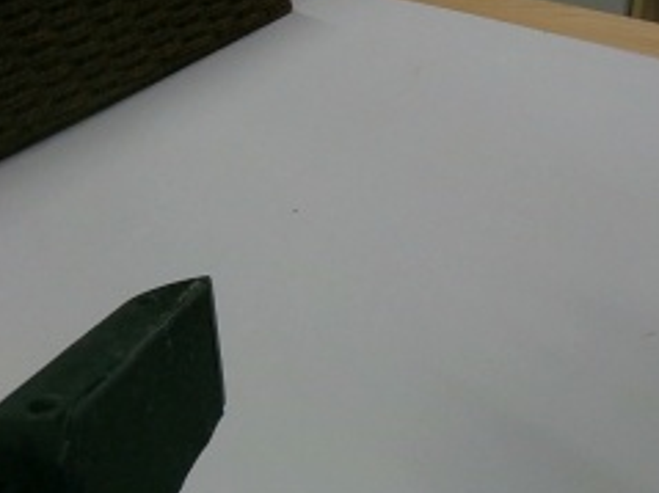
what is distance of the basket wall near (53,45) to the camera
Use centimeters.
Roughly 43.0 centimeters.
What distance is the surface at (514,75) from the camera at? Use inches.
That's 15.6 inches.
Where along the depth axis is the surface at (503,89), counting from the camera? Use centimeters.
Approximately 38.8 centimeters.
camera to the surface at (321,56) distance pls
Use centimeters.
Maybe 47.3 centimeters.
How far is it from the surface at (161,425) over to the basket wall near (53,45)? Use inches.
Roughly 16.2 inches.
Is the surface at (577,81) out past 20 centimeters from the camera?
yes
